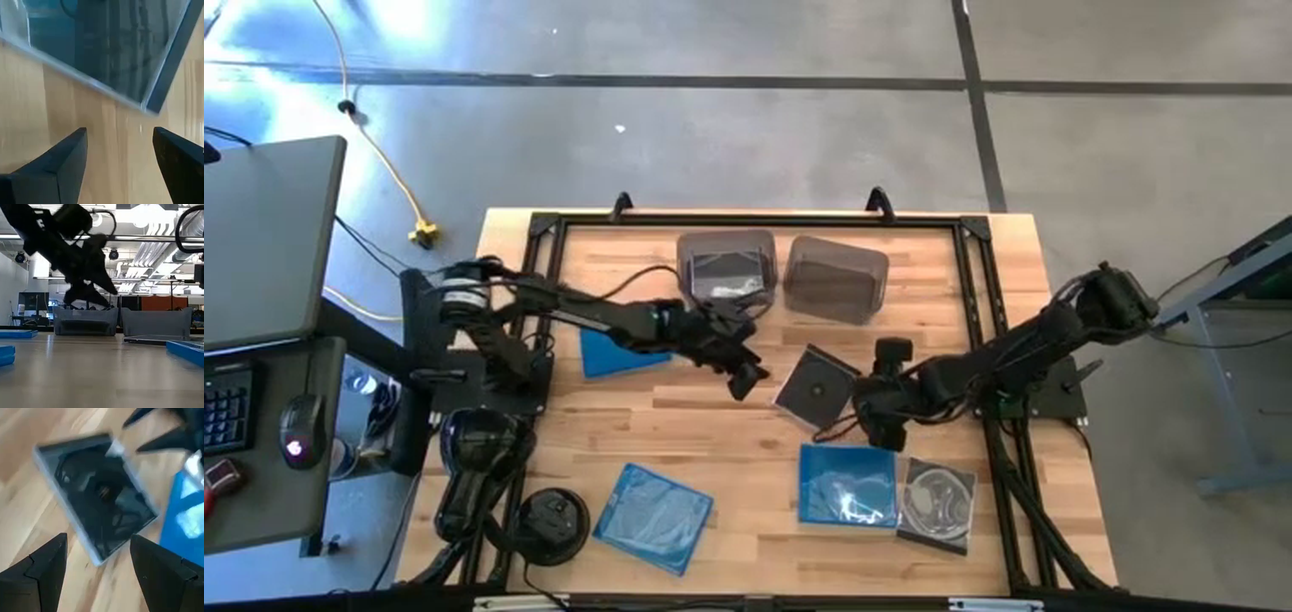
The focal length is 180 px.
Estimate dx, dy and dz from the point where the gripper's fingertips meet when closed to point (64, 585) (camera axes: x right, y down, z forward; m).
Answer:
(-0.037, 0.051, 0.061)

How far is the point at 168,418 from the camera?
0.431 m

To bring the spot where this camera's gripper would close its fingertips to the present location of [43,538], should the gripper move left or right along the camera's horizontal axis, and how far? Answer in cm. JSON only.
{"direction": "left", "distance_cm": 5.8}

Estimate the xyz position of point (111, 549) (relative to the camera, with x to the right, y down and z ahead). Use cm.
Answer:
(1.0, 4.6, 21.5)

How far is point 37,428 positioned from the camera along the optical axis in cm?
21.6

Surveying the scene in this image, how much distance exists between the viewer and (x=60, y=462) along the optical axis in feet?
0.712

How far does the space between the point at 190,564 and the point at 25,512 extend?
0.150m

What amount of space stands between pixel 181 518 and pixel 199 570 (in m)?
0.260

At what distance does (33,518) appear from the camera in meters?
0.176

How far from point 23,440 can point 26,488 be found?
5.9 centimetres

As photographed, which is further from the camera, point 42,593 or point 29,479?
point 29,479

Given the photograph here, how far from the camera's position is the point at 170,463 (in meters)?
0.361

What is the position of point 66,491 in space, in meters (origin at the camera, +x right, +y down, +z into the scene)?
(-0.042, -0.022, 0.208)

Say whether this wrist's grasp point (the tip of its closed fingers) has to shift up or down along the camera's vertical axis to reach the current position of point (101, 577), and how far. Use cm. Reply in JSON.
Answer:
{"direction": "down", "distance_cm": 5.2}

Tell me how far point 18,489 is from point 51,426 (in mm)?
103

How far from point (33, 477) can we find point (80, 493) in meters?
0.056

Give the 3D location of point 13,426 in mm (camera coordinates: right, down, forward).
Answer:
(-100, -93, 198)

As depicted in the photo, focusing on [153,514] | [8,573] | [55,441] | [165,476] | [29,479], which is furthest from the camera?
[165,476]

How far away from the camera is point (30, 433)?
208 millimetres

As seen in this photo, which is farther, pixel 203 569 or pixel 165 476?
pixel 165 476

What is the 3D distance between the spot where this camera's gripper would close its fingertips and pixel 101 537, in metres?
0.104

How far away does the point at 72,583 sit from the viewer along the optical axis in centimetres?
17.6

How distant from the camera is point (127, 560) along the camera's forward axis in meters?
0.223

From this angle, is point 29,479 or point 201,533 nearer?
point 29,479

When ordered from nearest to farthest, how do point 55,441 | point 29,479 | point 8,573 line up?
point 8,573, point 29,479, point 55,441

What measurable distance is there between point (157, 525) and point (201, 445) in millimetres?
120

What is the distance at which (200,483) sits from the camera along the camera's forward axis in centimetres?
39.3
